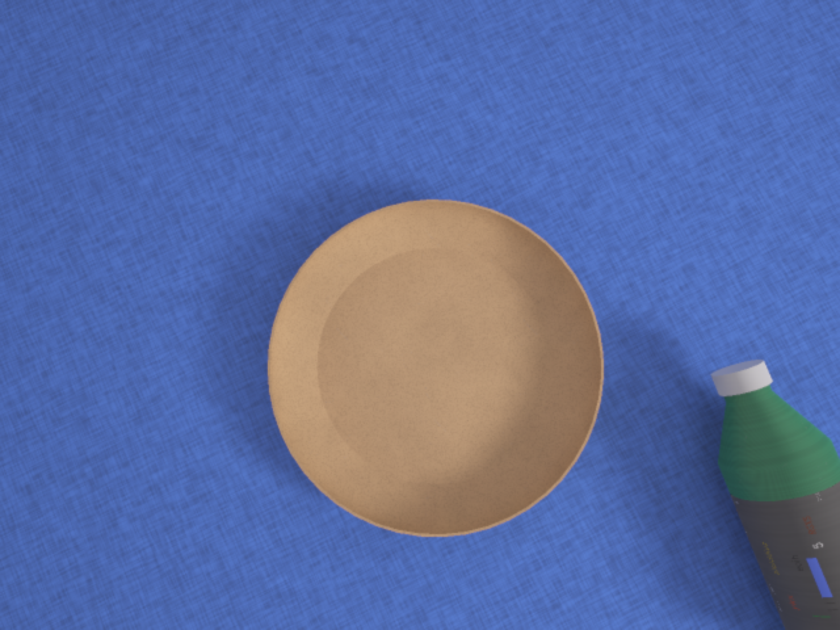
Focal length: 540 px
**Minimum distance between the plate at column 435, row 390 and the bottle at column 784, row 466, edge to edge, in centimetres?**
Roughly 6.7 centimetres

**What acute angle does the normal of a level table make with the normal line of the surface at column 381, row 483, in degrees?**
Roughly 28°

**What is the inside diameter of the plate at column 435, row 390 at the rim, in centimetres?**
Roughly 20.7 centimetres

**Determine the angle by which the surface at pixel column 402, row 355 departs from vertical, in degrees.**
Roughly 90°

